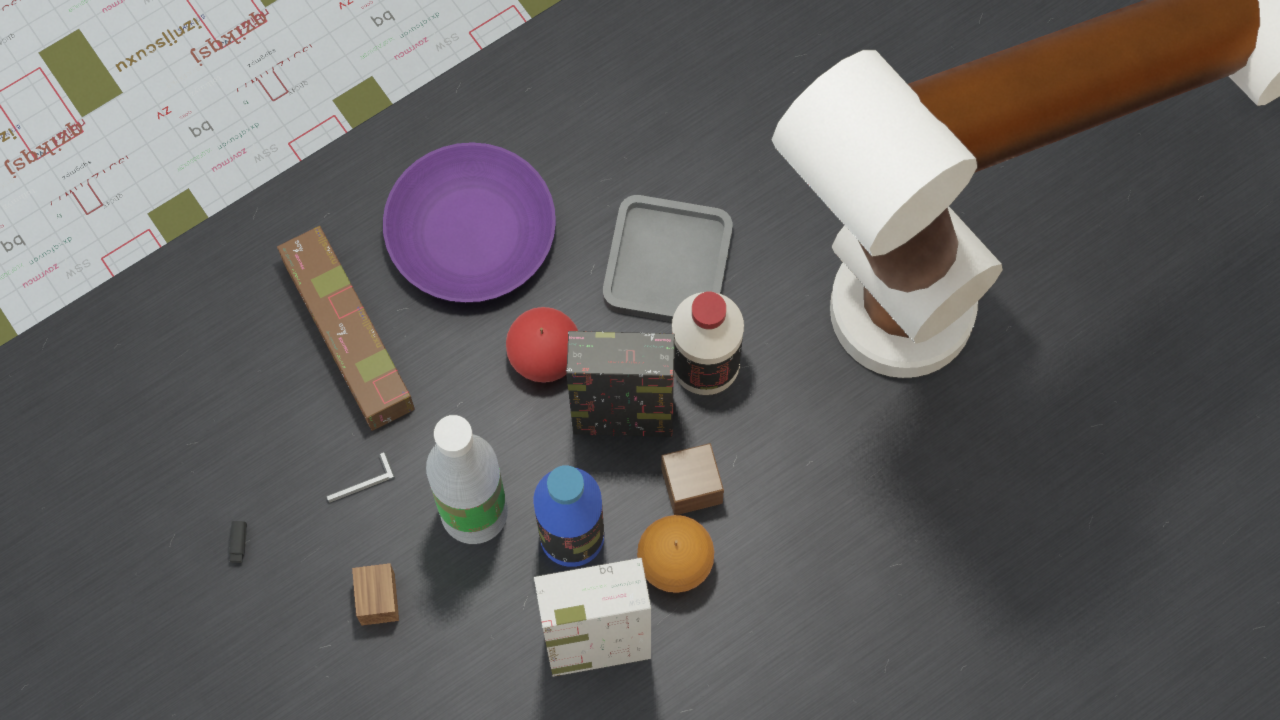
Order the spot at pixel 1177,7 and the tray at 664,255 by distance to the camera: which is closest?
spot at pixel 1177,7
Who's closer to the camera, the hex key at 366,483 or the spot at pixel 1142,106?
spot at pixel 1142,106
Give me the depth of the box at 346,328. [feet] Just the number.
6.8
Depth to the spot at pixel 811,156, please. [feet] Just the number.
5.3
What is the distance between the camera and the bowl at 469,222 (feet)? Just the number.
7.0
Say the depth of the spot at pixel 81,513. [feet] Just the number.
6.7
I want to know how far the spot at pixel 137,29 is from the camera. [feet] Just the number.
9.5
